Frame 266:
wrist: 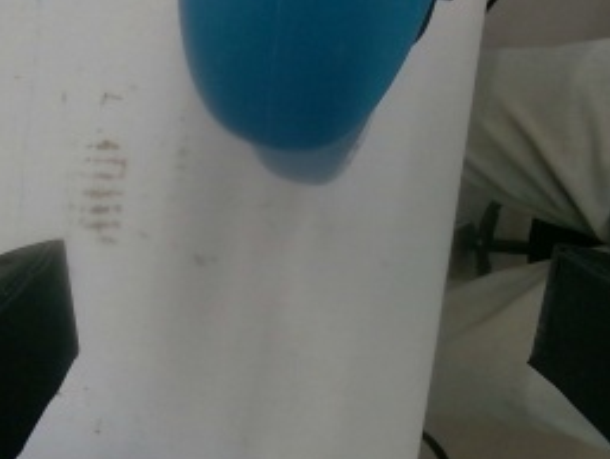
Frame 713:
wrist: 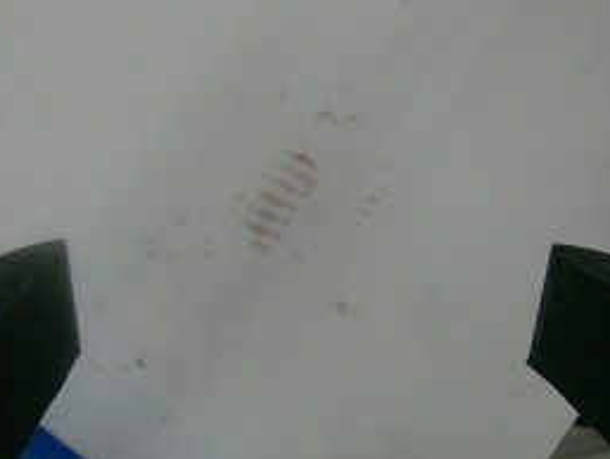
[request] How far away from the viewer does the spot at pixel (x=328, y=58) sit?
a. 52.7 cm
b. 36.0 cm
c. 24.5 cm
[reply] b.
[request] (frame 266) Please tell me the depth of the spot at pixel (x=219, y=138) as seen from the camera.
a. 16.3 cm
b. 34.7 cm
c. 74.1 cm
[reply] b.
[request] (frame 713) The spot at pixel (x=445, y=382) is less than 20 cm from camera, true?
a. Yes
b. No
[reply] b.
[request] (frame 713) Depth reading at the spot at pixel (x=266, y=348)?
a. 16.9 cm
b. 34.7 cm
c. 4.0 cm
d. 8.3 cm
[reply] b.
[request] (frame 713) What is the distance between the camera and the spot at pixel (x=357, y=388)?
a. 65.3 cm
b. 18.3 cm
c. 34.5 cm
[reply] c.
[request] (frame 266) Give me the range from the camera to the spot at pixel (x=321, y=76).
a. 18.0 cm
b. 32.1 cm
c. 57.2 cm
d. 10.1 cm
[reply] d.
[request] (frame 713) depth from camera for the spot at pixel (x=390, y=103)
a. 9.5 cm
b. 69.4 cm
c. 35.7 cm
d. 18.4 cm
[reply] c.
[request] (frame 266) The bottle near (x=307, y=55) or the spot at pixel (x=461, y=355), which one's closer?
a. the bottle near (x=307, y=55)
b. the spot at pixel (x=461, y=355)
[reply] a.
